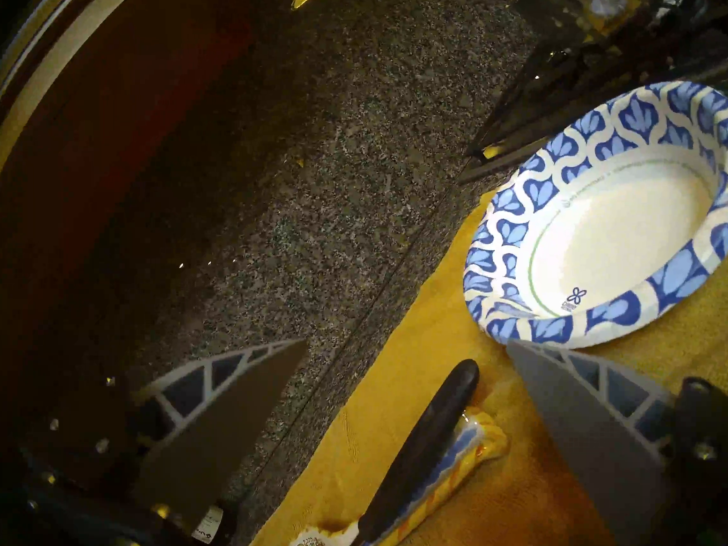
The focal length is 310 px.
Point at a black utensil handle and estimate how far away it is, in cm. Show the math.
Location: (420, 452)
Endpoints: (405, 442), (438, 461)
Apparent span = sqrt((438 - 405)^2 + (461 - 442)^2) = 38 px
True span: about 2.0 cm
Depth = focal length * true span / apparent span = 310 * 2.0 / 38 = 16.3 cm
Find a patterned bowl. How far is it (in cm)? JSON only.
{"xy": [610, 226], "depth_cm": 18.5}
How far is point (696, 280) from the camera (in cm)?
8.6
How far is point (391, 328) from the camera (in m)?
0.425
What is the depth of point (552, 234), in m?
0.229
